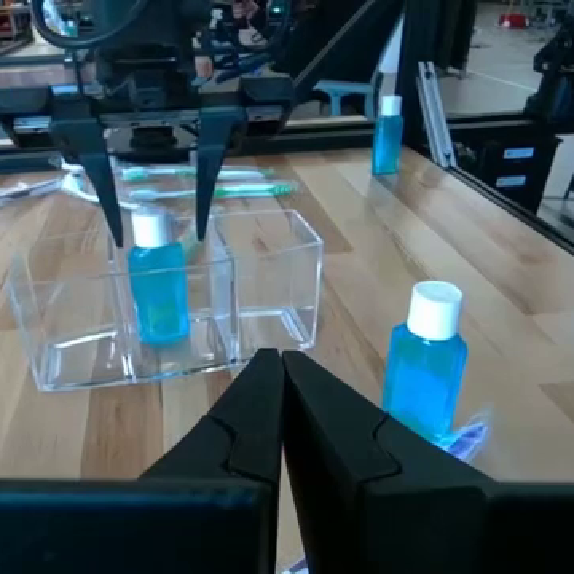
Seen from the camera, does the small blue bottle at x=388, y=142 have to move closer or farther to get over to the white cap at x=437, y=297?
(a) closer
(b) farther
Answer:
a
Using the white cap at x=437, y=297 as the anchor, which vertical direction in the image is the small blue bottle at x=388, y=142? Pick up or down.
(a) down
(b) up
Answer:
b
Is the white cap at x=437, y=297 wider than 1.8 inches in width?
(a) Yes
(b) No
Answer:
b
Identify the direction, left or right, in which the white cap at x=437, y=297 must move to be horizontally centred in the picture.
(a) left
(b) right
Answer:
a
